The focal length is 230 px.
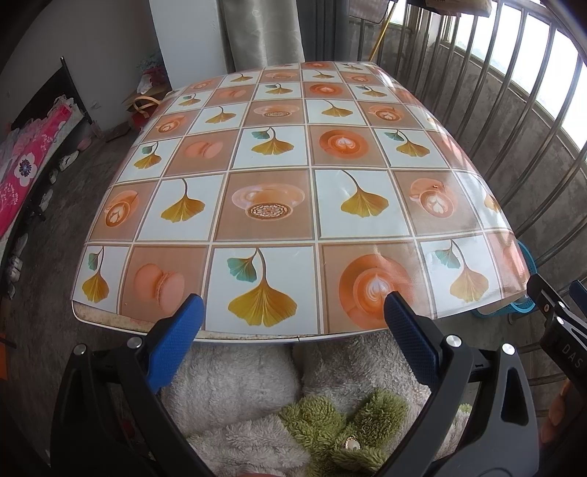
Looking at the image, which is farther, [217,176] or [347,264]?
[217,176]

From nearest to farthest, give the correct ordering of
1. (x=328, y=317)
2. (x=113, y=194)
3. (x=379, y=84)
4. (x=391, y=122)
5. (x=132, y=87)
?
1. (x=328, y=317)
2. (x=113, y=194)
3. (x=391, y=122)
4. (x=379, y=84)
5. (x=132, y=87)

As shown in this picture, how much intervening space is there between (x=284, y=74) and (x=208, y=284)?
0.53 meters

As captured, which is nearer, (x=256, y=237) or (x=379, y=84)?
(x=256, y=237)

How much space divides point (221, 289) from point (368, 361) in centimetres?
18.2

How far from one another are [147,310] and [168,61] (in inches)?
44.74

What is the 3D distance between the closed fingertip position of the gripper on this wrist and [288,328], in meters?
0.05

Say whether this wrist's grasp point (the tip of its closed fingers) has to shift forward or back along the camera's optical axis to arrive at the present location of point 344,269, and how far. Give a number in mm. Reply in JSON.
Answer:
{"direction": "forward", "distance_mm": 59}

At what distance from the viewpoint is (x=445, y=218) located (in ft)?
0.69

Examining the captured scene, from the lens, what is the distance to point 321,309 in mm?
172

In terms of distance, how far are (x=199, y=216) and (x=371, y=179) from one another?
19.8 cm

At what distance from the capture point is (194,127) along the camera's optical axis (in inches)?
13.00

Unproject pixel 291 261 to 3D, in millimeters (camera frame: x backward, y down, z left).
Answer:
(-196, 24, 3)

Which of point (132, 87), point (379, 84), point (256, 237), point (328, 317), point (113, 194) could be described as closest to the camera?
point (328, 317)

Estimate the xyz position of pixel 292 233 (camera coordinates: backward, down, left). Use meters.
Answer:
(-0.212, 0.000, 0.002)

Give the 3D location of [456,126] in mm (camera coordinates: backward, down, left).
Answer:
(-953, -628, -947)

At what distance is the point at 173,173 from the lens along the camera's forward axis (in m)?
0.27

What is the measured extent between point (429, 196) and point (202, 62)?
3.546 feet

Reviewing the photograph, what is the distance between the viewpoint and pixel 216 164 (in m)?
0.27

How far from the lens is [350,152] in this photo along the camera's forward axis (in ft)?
0.90

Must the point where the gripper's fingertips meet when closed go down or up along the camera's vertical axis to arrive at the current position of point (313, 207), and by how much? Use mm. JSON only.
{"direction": "up", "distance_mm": 62}

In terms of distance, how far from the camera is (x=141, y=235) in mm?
214

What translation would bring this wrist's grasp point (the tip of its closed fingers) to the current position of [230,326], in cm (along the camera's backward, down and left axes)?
(-3.5, 4.0, 5.2)

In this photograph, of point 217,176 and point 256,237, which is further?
point 217,176

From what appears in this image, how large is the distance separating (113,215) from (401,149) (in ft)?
1.33

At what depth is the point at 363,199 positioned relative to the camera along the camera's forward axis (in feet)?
0.76

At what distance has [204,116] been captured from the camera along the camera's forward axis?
0.35 m
